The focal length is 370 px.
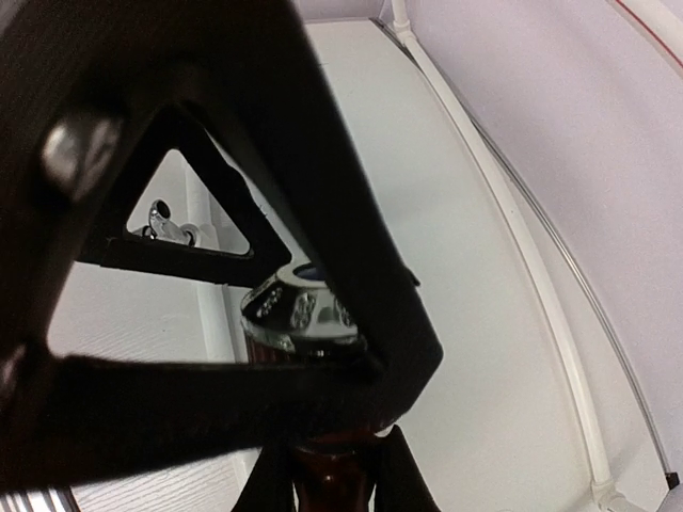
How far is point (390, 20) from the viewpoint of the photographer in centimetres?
65.8

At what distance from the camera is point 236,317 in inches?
14.19

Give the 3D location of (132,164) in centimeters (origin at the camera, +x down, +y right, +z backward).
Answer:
(-3.0, -6.6, -10.6)

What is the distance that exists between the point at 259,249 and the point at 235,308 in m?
0.251

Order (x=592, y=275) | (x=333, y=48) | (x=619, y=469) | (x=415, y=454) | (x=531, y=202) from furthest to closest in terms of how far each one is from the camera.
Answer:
(x=333, y=48) → (x=531, y=202) → (x=592, y=275) → (x=619, y=469) → (x=415, y=454)

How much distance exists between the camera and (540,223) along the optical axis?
0.520m

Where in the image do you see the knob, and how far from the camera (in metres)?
(299, 307), 0.071 metres

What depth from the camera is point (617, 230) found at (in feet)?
1.441

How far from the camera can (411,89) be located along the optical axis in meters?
0.588

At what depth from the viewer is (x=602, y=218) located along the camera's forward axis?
45.9cm

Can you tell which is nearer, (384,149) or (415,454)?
(415,454)

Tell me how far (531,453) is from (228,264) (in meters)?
0.429

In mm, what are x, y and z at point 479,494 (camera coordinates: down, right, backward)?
(262, 161, -326)

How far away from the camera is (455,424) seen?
0.358m

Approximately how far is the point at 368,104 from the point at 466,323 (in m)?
0.359

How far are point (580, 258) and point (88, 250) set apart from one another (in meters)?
0.638

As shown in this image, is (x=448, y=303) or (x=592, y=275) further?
(x=592, y=275)

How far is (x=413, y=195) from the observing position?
47.9 centimetres
